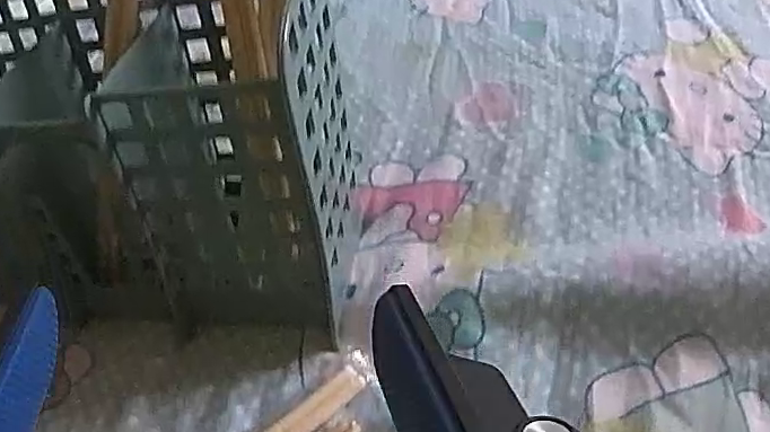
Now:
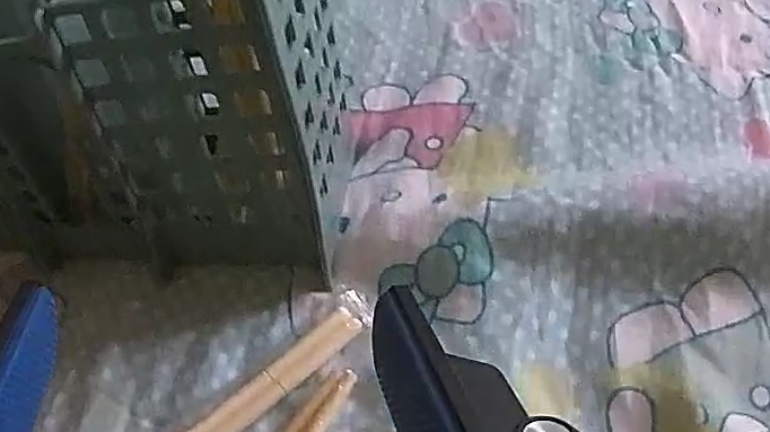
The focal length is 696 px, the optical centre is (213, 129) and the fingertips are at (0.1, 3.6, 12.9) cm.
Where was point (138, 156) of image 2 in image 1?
[168, 227]
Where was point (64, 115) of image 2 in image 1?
[99, 188]
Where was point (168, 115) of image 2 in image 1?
[198, 194]
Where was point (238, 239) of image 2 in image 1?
[255, 303]
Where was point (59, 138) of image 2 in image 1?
[93, 208]
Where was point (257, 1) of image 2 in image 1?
[284, 101]
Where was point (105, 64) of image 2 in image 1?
[144, 148]
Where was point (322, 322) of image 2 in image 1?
[329, 379]
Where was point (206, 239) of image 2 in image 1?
[224, 302]
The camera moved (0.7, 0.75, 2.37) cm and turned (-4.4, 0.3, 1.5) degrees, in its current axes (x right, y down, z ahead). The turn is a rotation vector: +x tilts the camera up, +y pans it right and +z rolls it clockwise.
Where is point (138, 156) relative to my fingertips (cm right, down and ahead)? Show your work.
Match in image 1: (168, 227)
Lens distortion: small
With the camera's turn undone = (168, 227) rotated by (4.4, -0.3, -1.5) degrees = (167, 174)
Shift in x = 167 - 138 = 29 px
Pixels from centre = 167 - 213 = -46 px
Depth = (focal length * move right - pixels from centre * move ahead) / shift = (696 * 0.7 - (-46) * 2.37) / 29 = (487.2 - (-109.02)) / 29 = 596.22 / 29 = 20.6 cm
Right of the camera = (x - centre x) * depth / focal length = (138 - 213) * 20.6 / 696 = -2.2 cm
Down from the camera = (y - centre y) * depth / focal length = (156 - 129) * 20.6 / 696 = 0.8 cm
From the fingertips = (right, down, depth) - fingertips = (-2.2, 0.8, 20.6) - (0.1, 3.6, 12.9) = (-2.3, -2.8, 7.7) cm
Between the fingers? no
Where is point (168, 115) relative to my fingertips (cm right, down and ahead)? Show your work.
Match in image 1: (198, 194)
Lens distortion: small
With the camera's turn undone = (198, 194) rotated by (4.4, -0.3, -1.5) degrees = (195, 141)
Shift in x = 195 - 168 = 27 px
Pixels from centre = 195 - 213 = -18 px
Depth = (focal length * move right - pixels from centre * move ahead) / shift = (696 * 0.7 - (-18) * 2.37) / 27 = (487.2 - (-42.66)) / 27 = 529.86 / 27 = 19.6 cm
Right of the camera = (x - centre x) * depth / focal length = (168 - 213) * 19.6 / 696 = -1.3 cm
Down from the camera = (y - centre y) * depth / focal length = (115 - 129) * 19.6 / 696 = -0.4 cm
From the fingertips = (right, down, depth) - fingertips = (-1.3, -0.4, 19.6) - (0.1, 3.6, 12.9) = (-1.4, -4.0, 6.7) cm
Between the fingers? no
